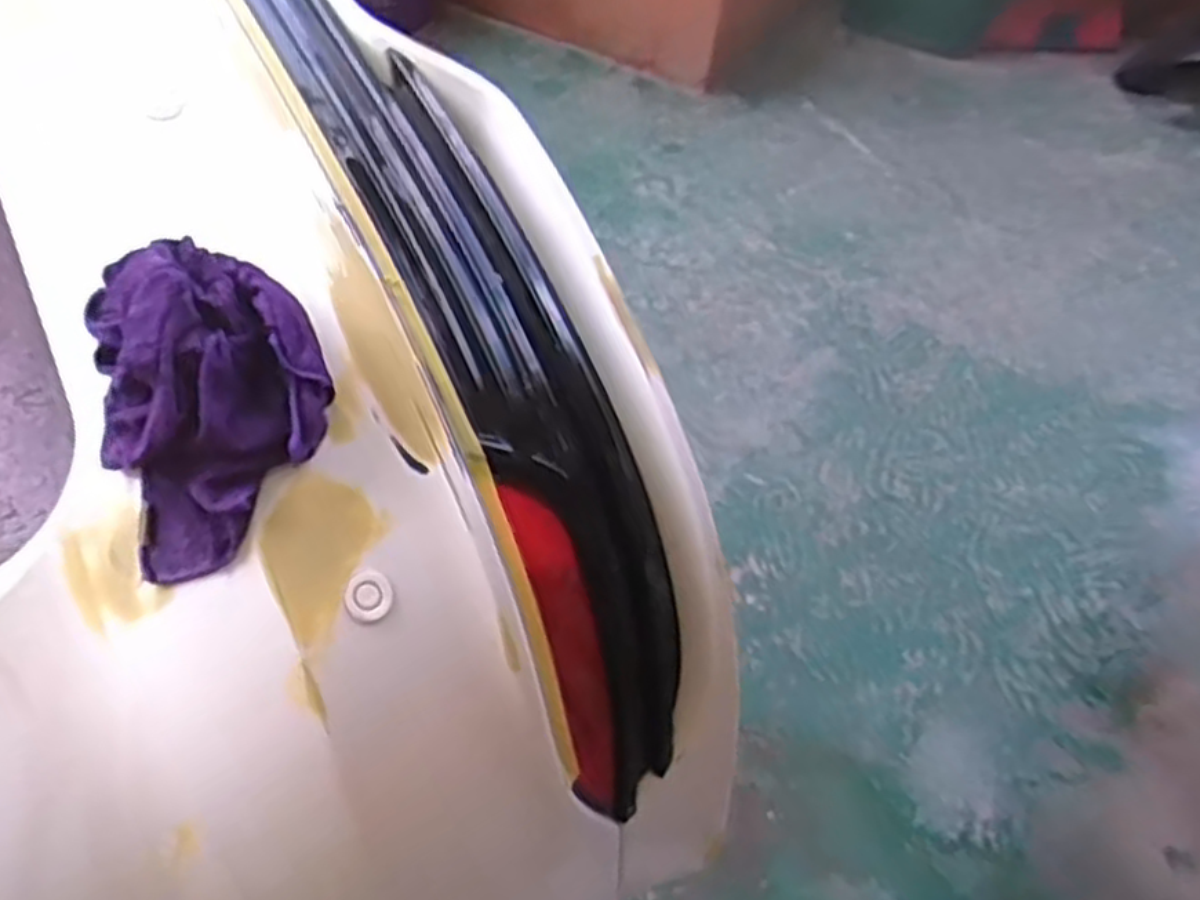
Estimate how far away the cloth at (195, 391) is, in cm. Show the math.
Opposite edges: (182, 237), (182, 584)
Real size: about 21.9 cm
Apparent size = 584 - 237 = 347 px
Focal length: about 930 px
Depth = focal length * real size / apparent size = 930 * 21.9 / 347 = 58.7 cm
